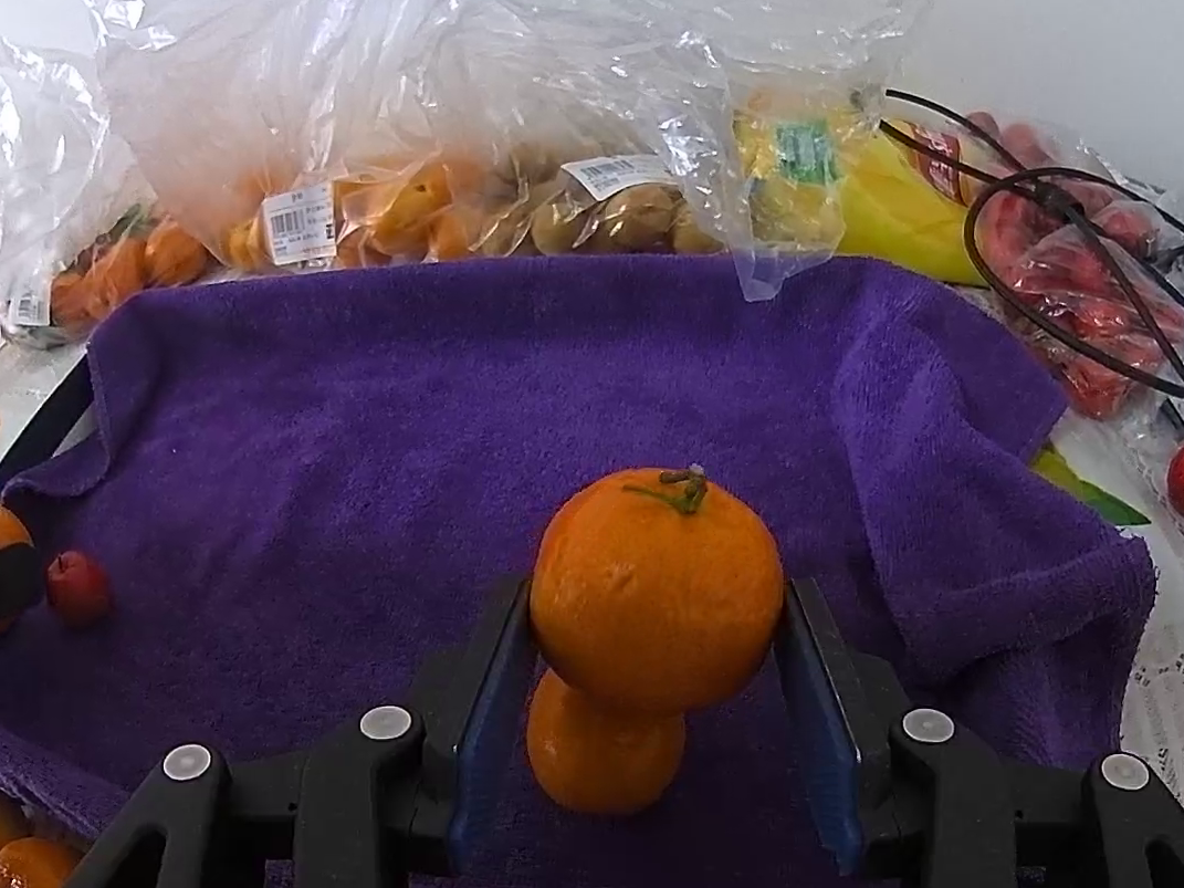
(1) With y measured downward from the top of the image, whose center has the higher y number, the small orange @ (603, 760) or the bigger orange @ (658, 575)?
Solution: the small orange
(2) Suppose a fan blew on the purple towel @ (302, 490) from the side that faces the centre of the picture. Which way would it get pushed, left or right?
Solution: left
